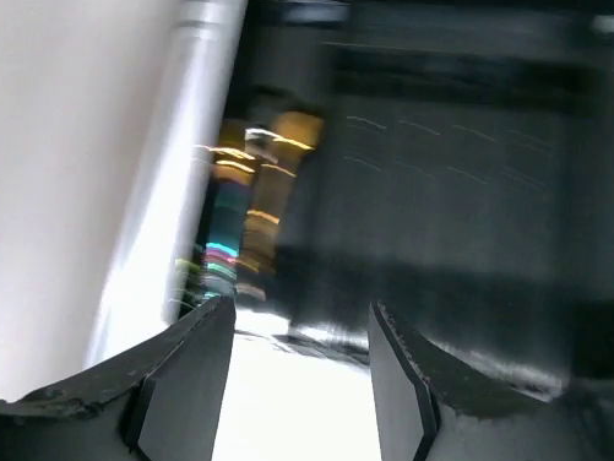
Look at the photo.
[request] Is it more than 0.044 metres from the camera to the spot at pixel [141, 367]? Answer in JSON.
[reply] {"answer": true}
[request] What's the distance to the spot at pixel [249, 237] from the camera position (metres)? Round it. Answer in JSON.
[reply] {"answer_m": 0.41}
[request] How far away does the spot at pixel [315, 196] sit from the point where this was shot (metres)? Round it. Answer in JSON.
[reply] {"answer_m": 0.41}
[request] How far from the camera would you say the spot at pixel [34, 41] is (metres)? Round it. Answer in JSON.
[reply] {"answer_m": 0.48}
